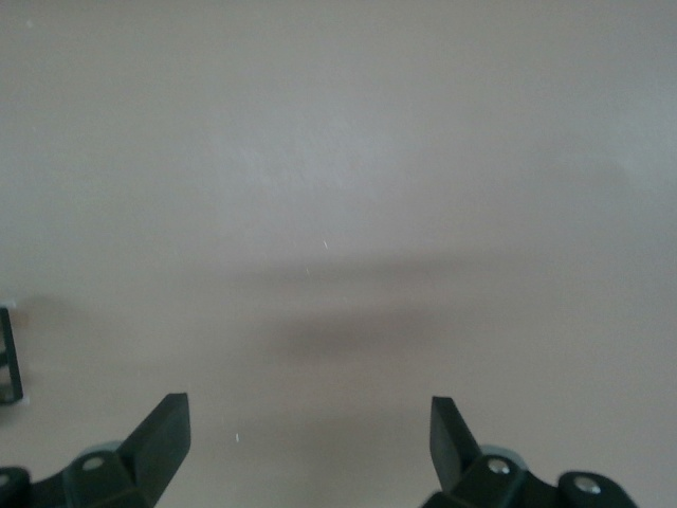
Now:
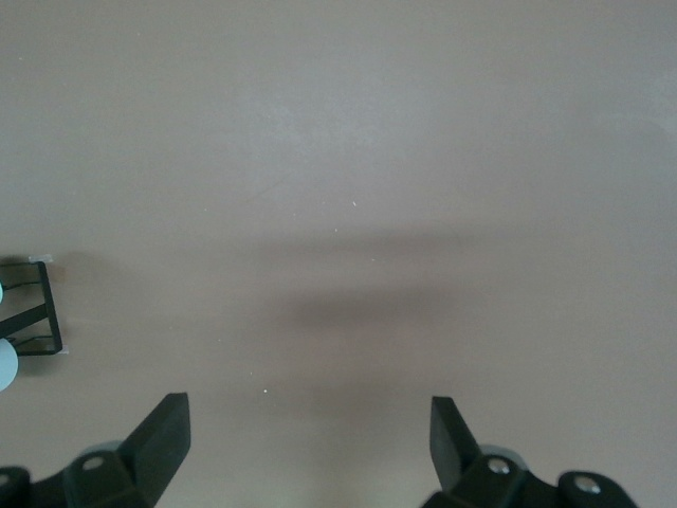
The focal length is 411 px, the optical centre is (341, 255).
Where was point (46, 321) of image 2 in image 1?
[5, 368]
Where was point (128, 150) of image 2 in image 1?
[98, 193]
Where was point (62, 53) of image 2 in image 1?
[34, 99]
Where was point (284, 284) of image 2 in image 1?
[255, 326]
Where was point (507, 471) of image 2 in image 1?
on the gripper
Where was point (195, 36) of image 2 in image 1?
[166, 83]
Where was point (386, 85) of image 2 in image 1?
[355, 129]
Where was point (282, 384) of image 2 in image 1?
[255, 430]
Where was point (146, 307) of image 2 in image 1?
[113, 352]
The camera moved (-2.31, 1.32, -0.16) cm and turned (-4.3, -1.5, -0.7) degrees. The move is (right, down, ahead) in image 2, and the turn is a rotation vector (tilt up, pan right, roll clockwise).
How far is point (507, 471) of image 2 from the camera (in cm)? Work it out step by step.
Same point in image 1: it moves with the camera, so can't triangulate
Estimated depth ≈ 10.1 cm
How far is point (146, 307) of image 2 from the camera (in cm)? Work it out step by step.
Same point in image 1: (113, 352)
Lens distortion: small
With the camera's turn undone = (113, 352) rotated by (4.3, 1.5, 0.7) degrees = (129, 316)
Disparity in x = 129 − 146 = -17 px
Pixels from centre = 129 − 341 = -212 px
Depth = (focal length × move right − pixels from centre × move ahead) ÷ disparity = (411 × (-2.31) − (-212) × (-0.16)) ÷ (-17) = (-949.41 − 33.92) ÷ (-17) = -983.33 ÷ (-17) = 57.8 cm
